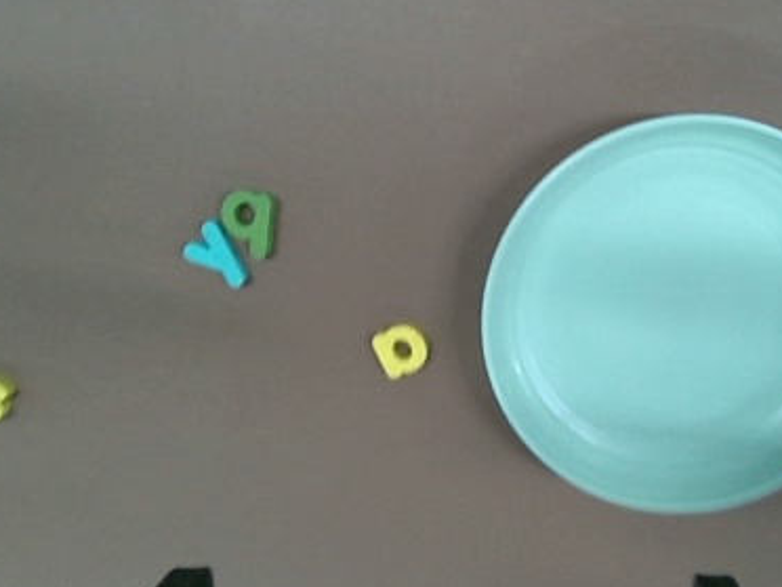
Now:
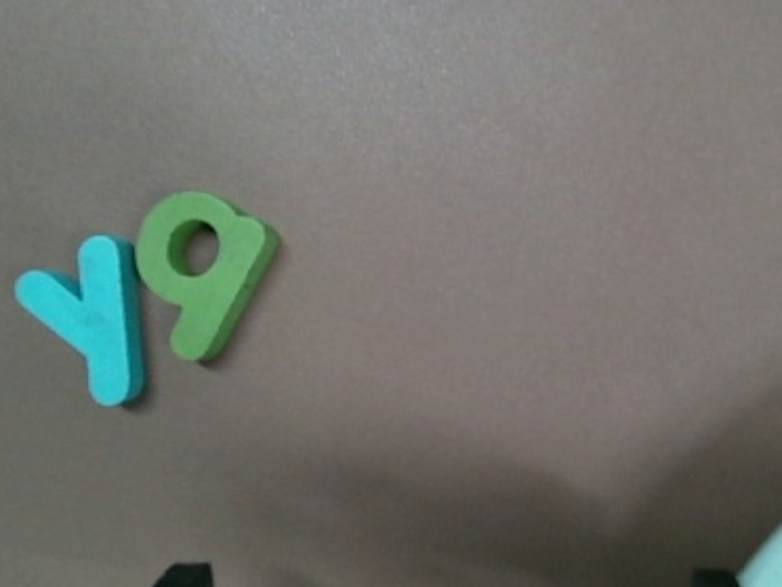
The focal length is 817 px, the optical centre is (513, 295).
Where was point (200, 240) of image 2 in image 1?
[245, 210]
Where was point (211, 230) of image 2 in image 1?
[247, 204]
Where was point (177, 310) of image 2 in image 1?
[248, 241]
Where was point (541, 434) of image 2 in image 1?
[409, 240]
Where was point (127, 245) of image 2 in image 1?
[218, 221]
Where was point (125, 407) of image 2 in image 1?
[243, 285]
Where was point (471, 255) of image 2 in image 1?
[354, 177]
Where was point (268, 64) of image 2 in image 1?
[242, 128]
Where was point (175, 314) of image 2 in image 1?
[248, 243]
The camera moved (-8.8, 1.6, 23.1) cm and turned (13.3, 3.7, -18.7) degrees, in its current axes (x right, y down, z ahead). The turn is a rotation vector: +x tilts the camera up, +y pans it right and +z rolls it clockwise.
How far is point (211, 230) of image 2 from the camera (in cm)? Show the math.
Same point in image 1: (247, 204)
Lens distortion: small
With the camera's turn undone = (247, 204) rotated by (-13.3, -3.7, 18.7) degrees = (205, 301)
Shift in y = 301 − 230 = 71 px
Pixels from centre = 301 − 295 = 6 px
Depth = (focal length × move down − pixels from centre × move ahead) ÷ shift = (817 × 1.6 − 6 × 23.1) ÷ 71 = (1307.2 − 138.6) ÷ 71 = 1168.6 ÷ 71 = 16.5 cm
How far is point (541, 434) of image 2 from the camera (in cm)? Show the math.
Same point in image 1: (409, 240)
Lens distortion: small
With the camera's turn undone = (409, 240) rotated by (-13.3, -3.7, 18.7) degrees = (347, 388)
Shift in x = 347 − 541 = -194 px
Pixels from centre = 347 − 513 = -166 px
Depth = (focal length × move right − pixels from centre × move ahead) ÷ shift = (817 × (-8.8) − (-166) × 23.1) ÷ (-194) = (-7189.6 − (-3834.6)) ÷ (-194) = -3355 ÷ (-194) = 17.3 cm
